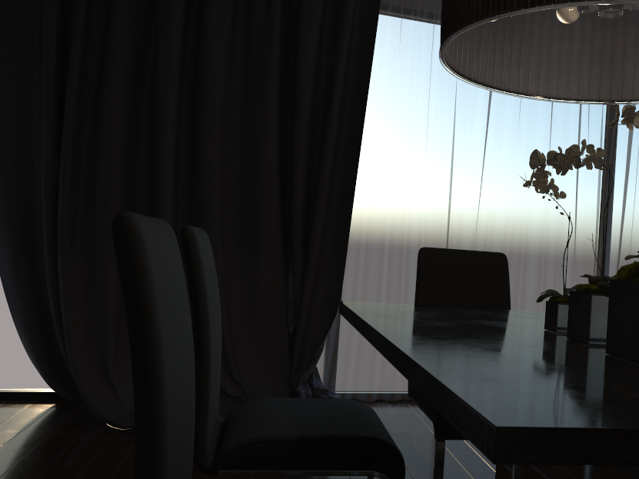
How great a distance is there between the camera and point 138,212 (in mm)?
3799

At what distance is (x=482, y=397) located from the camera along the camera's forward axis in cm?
83

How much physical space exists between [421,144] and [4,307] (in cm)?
253

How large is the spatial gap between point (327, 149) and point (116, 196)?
3.78 feet

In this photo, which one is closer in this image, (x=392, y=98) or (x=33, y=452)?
(x=33, y=452)

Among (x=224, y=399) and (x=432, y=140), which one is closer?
(x=224, y=399)

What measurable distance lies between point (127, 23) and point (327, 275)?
5.70 ft

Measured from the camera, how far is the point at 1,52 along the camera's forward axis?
3738mm

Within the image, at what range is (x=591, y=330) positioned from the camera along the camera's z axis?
1414 millimetres

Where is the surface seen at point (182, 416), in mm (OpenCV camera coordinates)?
(-202, 265, 1056)

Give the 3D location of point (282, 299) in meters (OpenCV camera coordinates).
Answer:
(-0.21, 0.35, 3.98)

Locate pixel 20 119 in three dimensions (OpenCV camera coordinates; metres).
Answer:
(-1.55, -0.63, 3.79)

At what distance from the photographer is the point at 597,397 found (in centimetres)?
86

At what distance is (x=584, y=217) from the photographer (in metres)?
4.43

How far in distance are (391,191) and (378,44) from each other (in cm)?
93

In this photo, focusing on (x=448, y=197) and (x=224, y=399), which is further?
(x=448, y=197)

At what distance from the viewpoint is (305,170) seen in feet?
13.0

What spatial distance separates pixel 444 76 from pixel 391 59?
14.9 inches

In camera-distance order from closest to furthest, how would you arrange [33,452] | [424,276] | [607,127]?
[424,276] < [33,452] < [607,127]

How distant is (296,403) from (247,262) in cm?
203

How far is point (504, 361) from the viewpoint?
3.71 ft

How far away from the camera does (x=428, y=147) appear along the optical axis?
14.0 ft

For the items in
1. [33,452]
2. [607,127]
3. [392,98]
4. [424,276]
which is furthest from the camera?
[607,127]
